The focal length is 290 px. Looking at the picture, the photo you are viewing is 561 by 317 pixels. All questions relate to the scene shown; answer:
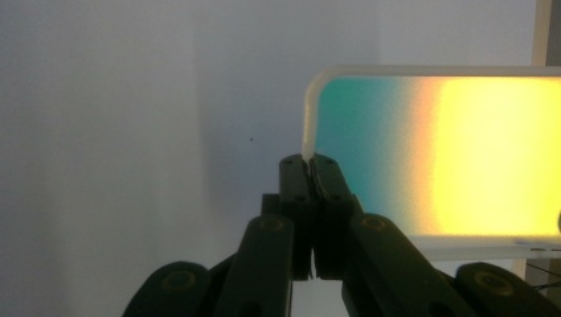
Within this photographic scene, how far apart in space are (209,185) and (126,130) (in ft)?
0.162

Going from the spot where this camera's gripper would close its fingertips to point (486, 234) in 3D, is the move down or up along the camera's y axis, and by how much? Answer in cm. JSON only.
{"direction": "down", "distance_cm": 2.3}

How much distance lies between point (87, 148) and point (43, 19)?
0.053m

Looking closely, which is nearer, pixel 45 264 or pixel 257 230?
pixel 257 230

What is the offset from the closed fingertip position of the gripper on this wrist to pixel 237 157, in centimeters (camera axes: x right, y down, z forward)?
(-3.3, -0.7, 5.0)

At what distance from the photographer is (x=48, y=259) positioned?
12.6 cm

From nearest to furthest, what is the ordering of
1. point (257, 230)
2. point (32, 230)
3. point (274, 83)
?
point (257, 230)
point (32, 230)
point (274, 83)

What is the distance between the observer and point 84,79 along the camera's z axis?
4.80 inches

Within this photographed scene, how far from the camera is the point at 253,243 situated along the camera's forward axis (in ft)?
0.200

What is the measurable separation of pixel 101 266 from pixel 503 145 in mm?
175

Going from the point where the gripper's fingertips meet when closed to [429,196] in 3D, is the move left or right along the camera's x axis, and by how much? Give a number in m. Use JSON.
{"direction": "right", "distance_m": 0.044}

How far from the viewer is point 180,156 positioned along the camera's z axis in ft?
0.482

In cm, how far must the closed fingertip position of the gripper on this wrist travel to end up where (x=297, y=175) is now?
2.6

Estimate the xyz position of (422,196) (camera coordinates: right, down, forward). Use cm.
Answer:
(5.1, 1.3, 10.2)

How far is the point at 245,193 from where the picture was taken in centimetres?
16.8

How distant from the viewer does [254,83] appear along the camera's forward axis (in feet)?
0.527

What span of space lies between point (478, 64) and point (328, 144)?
0.257 meters

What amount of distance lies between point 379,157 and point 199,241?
110mm

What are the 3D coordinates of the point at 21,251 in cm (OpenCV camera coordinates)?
(-10.9, 4.0, 12.1)

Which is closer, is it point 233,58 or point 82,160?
point 82,160

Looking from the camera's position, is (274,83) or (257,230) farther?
(274,83)

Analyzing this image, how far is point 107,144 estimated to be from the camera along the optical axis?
130 millimetres

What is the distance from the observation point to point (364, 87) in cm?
8.9

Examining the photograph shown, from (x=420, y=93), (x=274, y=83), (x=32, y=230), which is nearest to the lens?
(x=420, y=93)

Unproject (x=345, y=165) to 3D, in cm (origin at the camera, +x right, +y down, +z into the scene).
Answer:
(2.2, 0.3, 9.8)

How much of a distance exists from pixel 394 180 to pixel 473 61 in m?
0.236

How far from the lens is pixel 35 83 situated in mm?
114
